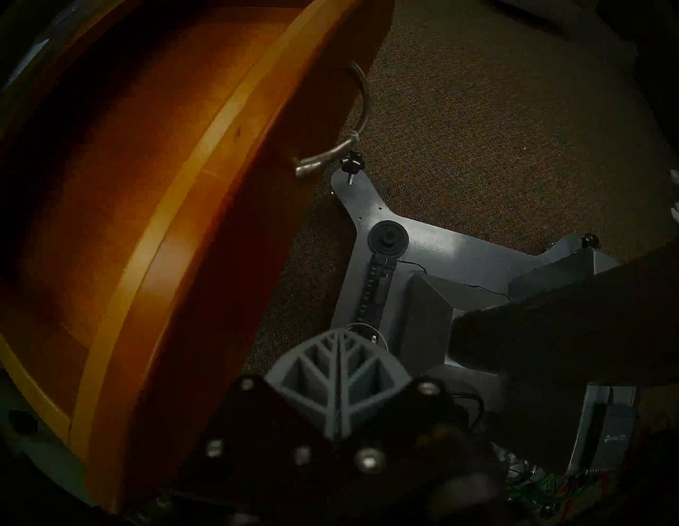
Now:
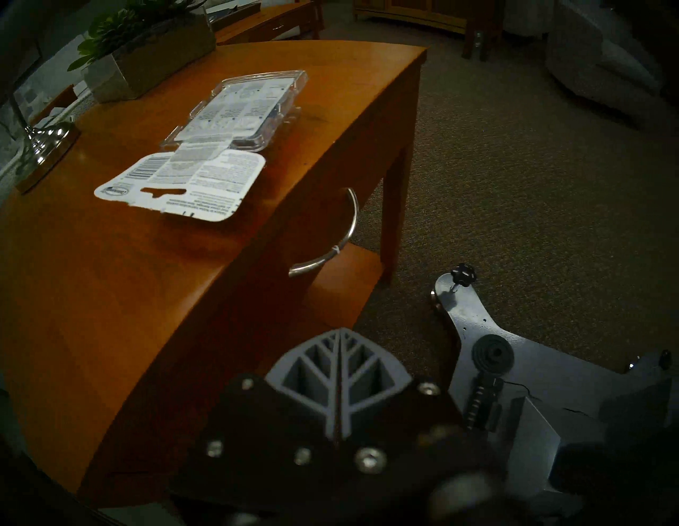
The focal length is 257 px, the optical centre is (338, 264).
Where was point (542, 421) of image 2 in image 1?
[434, 292]
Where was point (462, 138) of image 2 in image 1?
hidden
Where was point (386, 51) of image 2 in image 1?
out of view
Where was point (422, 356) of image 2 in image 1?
[326, 252]
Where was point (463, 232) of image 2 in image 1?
[368, 130]
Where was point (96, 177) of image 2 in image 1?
out of view
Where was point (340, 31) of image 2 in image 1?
out of view
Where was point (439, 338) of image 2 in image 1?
[343, 234]
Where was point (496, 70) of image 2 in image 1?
out of view
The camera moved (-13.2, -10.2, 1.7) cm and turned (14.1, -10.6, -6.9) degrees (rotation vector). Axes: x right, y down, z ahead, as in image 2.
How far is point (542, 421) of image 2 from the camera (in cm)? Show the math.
Same point in image 1: (434, 292)
Lens distortion: too large to triangulate
Depth by eye ≈ 41.1 cm
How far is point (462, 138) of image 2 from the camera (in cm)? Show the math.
Same point in image 1: hidden, so can't triangulate
Depth by eye ≈ 113.9 cm
